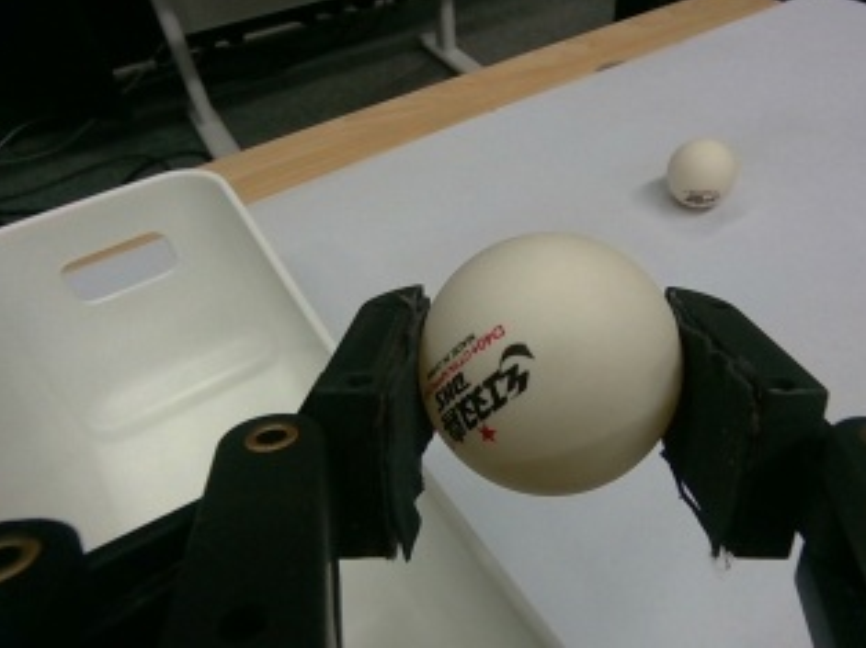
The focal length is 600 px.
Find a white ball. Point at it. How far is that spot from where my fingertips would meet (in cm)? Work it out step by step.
Where the fingertips would meet: at (539, 358), depth ≈ 11.4 cm
White ball: at (701, 166), depth ≈ 34.2 cm
Forward = object depth - fingertip depth = 34.2 - 11.4 = 22.8 cm
Right of the fingertips ≈ 11.3 cm
Down from the fingertips ≈ -9.4 cm
Straight-line distance = √(forward² + right² + down²) = √(22.8² + 11.3² + (-9.4)²) = 27.1 cm
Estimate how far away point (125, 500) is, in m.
0.242
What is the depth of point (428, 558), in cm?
20.7
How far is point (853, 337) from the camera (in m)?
0.296
